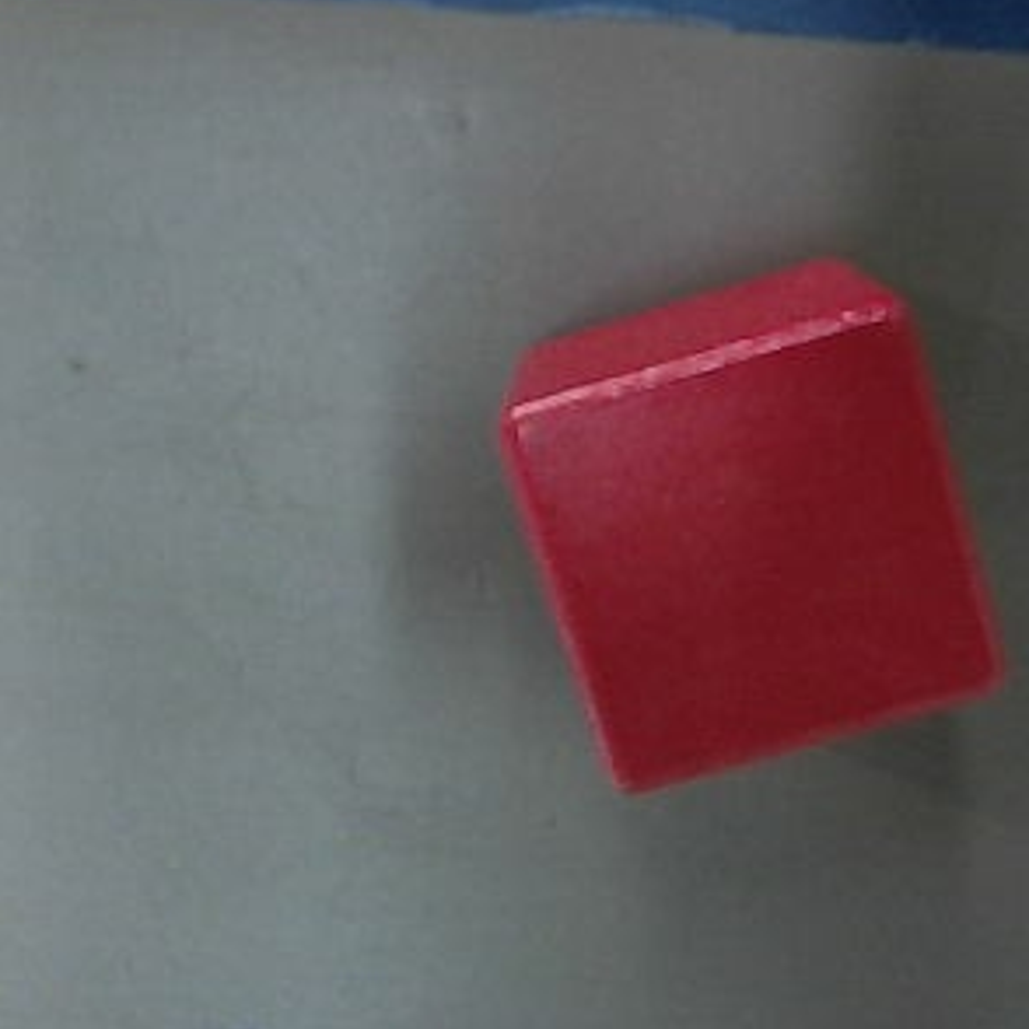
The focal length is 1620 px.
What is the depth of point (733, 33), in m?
0.210
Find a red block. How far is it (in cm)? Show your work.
Location: (726, 456)
Endpoints: (547, 578), (947, 464)
Size in the image = √((947 − 547)² + (578 − 464)²) = 416 px
Real size ≈ 4.5 cm
Depth = focal length × real size ÷ size in the image = 1620 × 4.5 ÷ 416 = 17.5 cm
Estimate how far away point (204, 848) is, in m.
0.235
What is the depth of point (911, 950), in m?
0.242
